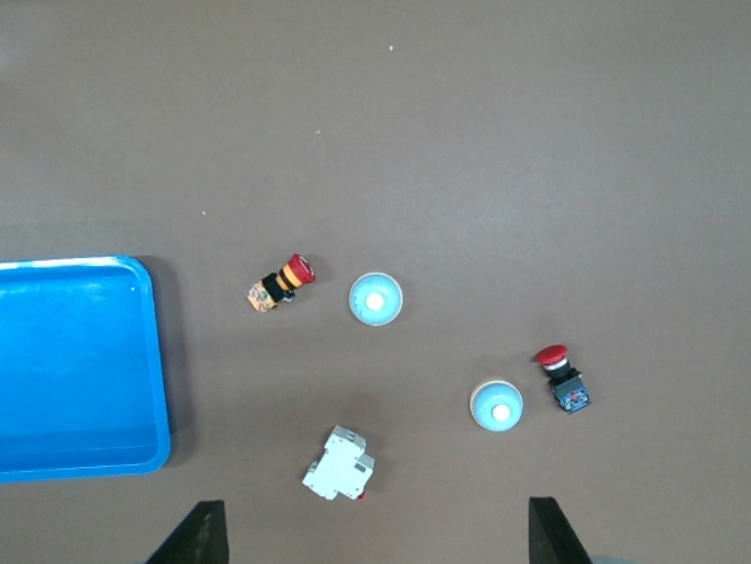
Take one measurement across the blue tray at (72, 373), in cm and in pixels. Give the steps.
Actual size ≈ 26.0 cm
Edges: (64, 260), (77, 476)
Size in pixels = sqrt((77 - 64)^2 + (476 - 260)^2) = 216 px
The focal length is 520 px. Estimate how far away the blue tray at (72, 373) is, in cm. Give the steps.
Depth = focal length * actual size / size in pixels = 520 * 26.0 / 216 = 62.6 cm
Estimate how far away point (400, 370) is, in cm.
64.0
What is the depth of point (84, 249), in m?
0.62
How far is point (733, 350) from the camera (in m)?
0.64
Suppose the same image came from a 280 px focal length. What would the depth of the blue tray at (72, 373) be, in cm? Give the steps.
Depth = focal length * actual size / size in pixels = 280 * 26.0 / 216 = 33.7 cm
